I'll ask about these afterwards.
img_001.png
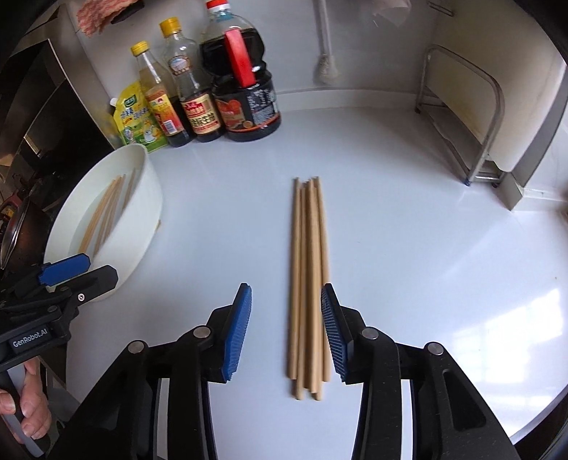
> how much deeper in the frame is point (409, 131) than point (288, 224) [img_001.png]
The distance from the camera to point (409, 131) minus the distance to point (288, 224) comes out to 6.5 centimeters.
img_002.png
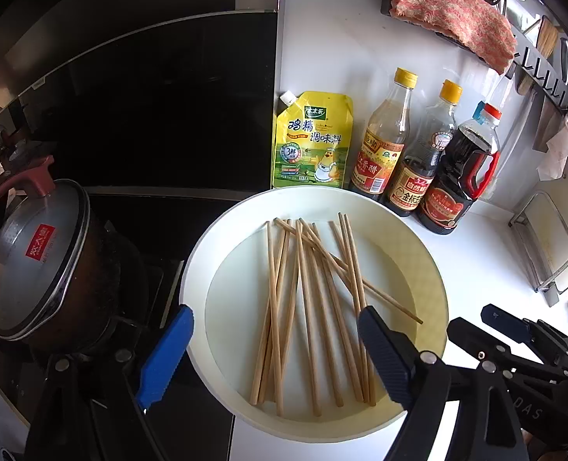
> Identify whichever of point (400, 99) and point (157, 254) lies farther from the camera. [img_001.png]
Out of point (400, 99) and point (157, 254), the one further from the camera is point (400, 99).
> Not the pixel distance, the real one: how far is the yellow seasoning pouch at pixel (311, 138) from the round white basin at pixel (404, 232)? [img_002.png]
The 3D distance between the yellow seasoning pouch at pixel (311, 138) and the round white basin at pixel (404, 232) comes to 21.0 centimeters.
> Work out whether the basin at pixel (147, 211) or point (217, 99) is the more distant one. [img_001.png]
Checking the basin at pixel (147, 211) against point (217, 99), the farther from the camera turns out to be point (217, 99).
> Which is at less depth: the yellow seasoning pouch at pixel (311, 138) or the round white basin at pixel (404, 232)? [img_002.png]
In the comparison between the yellow seasoning pouch at pixel (311, 138) and the round white basin at pixel (404, 232), the closer to the camera is the round white basin.
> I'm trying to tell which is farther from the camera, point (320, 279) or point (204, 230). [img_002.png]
Measured from the camera, the farther of point (320, 279) and point (204, 230) is point (204, 230).
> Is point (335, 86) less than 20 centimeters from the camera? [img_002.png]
no
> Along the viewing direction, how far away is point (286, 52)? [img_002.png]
The distance between the lens and point (286, 52) is 28.4 centimeters.
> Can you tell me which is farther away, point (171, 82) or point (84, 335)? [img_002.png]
Comparing point (171, 82) with point (84, 335), the object at greater depth is point (171, 82).
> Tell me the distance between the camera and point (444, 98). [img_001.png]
The camera's distance to point (444, 98) comes out to 25.7 centimeters.
